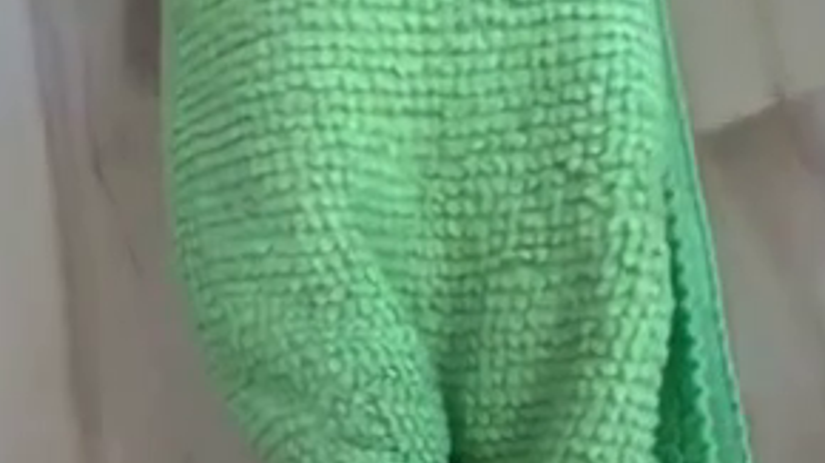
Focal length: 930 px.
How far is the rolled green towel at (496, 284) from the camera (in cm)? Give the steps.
True span ≈ 5.3 cm
Endpoints: (204, 343), (712, 242)
Apparent span = sqrt((712 - 204)^2 + (343 - 242)^2) = 518 px
Depth = focal length * true span / apparent span = 930 * 5.3 / 518 = 9.5 cm
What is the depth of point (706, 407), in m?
0.09
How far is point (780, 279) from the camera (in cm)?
8.8
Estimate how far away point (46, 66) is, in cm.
14.4
